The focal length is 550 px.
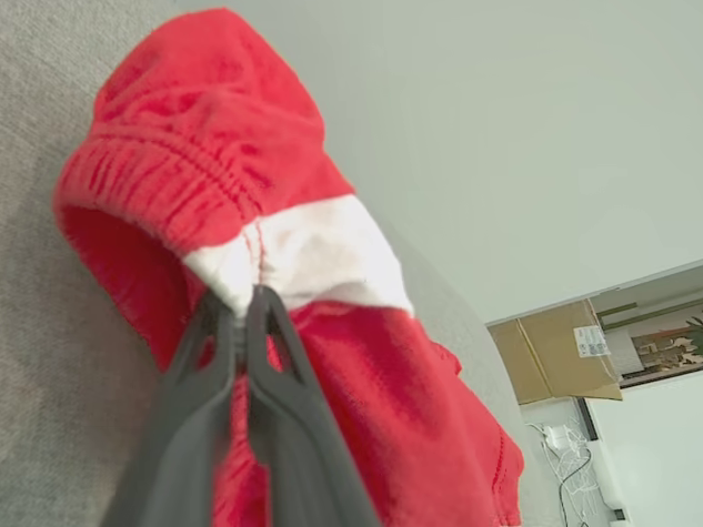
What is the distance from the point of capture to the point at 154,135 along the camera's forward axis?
0.325 ft

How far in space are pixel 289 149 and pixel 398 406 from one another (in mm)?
60

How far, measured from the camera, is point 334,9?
1.968 feet

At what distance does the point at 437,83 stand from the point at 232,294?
669 mm

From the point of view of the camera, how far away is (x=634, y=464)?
3707 millimetres

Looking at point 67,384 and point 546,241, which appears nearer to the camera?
point 67,384

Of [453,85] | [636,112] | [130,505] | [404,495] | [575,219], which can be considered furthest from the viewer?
[575,219]

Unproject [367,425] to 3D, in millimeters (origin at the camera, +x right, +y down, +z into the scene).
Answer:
(3, 35, 120)

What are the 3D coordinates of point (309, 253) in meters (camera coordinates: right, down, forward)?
(-0.008, -0.002, 0.109)

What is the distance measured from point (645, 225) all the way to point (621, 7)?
1.551 ft

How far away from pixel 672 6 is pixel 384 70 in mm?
312

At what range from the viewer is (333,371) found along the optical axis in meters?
0.118

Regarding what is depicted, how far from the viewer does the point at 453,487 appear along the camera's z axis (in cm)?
13.0

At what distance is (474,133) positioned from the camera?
31.17 inches

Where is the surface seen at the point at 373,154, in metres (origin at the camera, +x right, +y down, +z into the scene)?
(0.030, -0.153, 0.791)

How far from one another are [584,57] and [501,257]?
41.9 centimetres

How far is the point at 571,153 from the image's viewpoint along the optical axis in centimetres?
85.5

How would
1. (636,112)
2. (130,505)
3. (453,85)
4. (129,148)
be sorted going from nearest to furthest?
1. (130,505)
2. (129,148)
3. (453,85)
4. (636,112)

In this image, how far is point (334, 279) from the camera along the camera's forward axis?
0.111m

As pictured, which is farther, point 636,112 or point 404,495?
point 636,112

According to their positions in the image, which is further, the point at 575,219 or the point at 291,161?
the point at 575,219

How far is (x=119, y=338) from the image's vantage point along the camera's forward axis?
138 mm

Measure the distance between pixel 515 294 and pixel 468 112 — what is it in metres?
0.530
